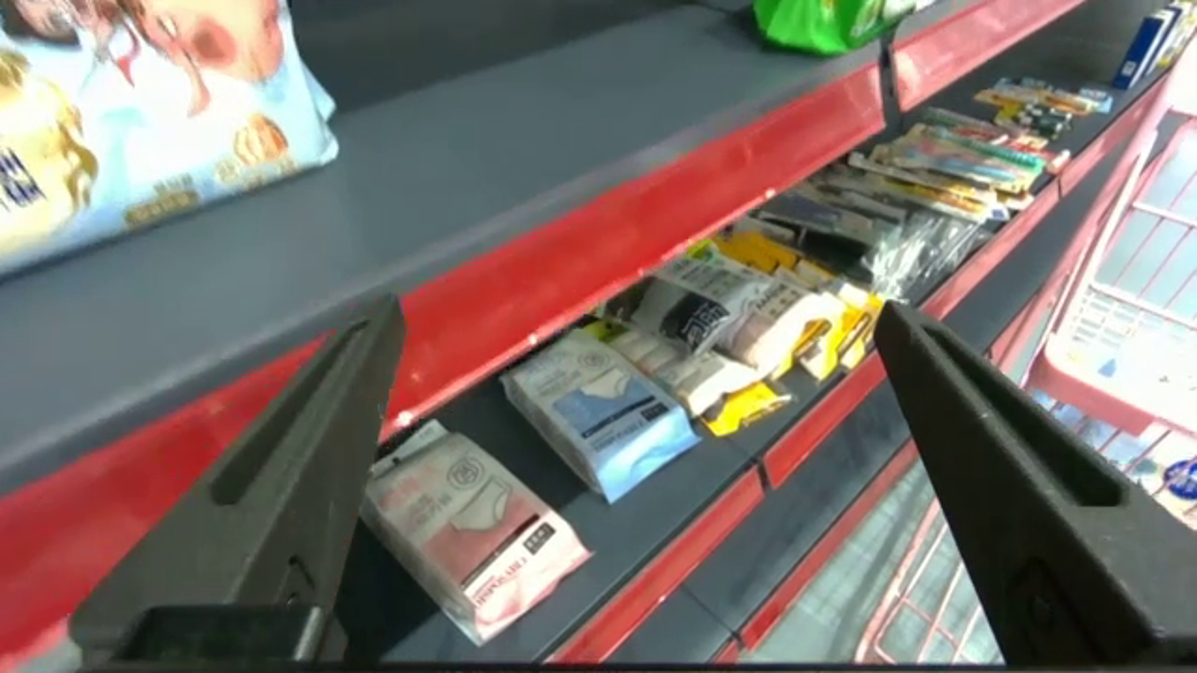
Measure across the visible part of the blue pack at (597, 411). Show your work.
True size: about 12.7 cm
Endpoints: (558, 451), (639, 370)
Size in the image = sqrt((639 - 558)^2 + (451 - 370)^2) = 115 px
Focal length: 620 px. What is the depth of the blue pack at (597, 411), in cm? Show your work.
Distance = focal length * true size / size in the image = 620 * 12.7 / 115 = 68.5 cm
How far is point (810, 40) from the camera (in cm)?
35.3
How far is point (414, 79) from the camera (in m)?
0.340
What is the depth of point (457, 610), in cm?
53.0
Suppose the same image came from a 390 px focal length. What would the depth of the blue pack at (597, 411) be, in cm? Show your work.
Distance = focal length * true size / size in the image = 390 * 12.7 / 115 = 43.1 cm
